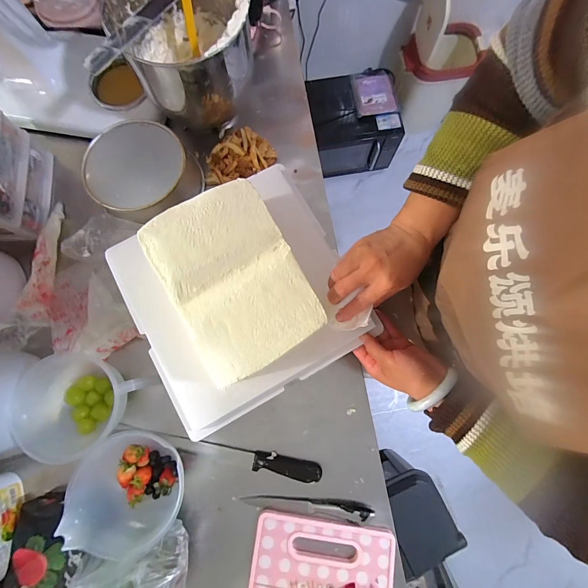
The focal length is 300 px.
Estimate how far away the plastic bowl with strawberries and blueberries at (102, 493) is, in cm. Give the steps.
Edges: (120, 432), (120, 561)
Actual size parallel to the image plane ≈ 19.9 cm
Size in the image = 561 - 432 = 129 px
Distance from the camera = focal length * actual size / size in the image = 300 * 19.9 / 129 = 46.3 cm
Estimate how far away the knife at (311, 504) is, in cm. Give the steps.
Edges: (240, 497), (374, 514)
Actual size parallel to the image plane ≈ 22.4 cm
Size in the image = sqrt((374 - 240)^2 + (514 - 497)^2) = 135 px
Distance from the camera = focal length * actual size / size in the image = 300 * 22.4 / 135 = 49.8 cm
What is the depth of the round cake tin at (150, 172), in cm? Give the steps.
Edges: (89, 195), (184, 144)
Actual size parallel to the image plane ≈ 20.3 cm
Size in the image = sqrt((184 - 89)^2 + (195 - 144)^2) = 108 px
Distance from the camera = focal length * actual size / size in the image = 300 * 20.3 / 108 = 56.4 cm
